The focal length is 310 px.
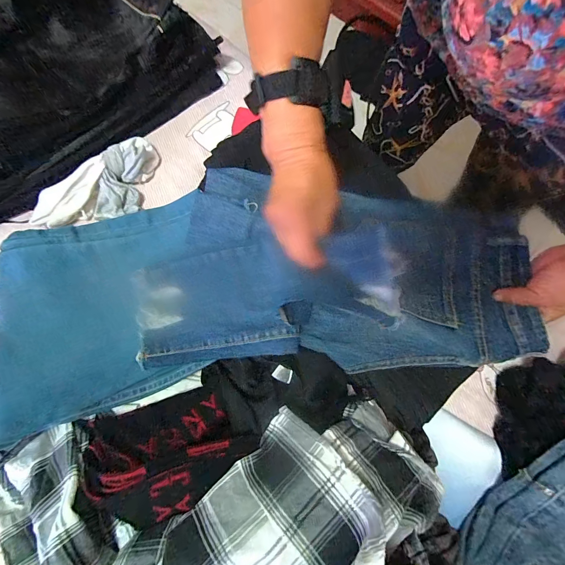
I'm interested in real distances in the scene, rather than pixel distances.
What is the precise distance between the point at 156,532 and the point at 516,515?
0.406m

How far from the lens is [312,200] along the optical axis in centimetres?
29.8

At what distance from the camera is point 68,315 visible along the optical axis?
40.9 centimetres

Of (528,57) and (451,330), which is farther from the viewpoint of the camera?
(451,330)

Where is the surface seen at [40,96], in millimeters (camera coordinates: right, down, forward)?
(-358, -275, 462)

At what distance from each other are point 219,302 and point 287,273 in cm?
9.8

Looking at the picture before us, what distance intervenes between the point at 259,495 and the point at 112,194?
0.437 metres

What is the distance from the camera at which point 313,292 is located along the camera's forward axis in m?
0.385

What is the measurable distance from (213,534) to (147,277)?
305mm

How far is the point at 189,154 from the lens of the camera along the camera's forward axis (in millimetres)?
520

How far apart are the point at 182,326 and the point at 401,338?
289mm

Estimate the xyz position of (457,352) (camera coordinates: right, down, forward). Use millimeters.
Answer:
(230, 92, 410)

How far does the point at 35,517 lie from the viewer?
31.4 centimetres

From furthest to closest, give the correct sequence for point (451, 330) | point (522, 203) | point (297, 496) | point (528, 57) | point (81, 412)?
point (522, 203) > point (451, 330) > point (81, 412) > point (297, 496) > point (528, 57)

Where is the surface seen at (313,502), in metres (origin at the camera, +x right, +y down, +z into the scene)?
(0.027, 0.189, 0.269)

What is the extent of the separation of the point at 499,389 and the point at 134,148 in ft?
2.114

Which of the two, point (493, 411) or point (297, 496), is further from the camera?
point (493, 411)

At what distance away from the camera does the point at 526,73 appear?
0.217 meters

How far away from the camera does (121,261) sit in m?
0.435

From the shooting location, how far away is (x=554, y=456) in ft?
1.213

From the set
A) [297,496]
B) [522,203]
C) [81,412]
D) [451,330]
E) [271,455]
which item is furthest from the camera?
[522,203]

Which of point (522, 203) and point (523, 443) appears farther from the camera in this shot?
point (522, 203)

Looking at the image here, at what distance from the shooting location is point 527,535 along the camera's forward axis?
361 millimetres
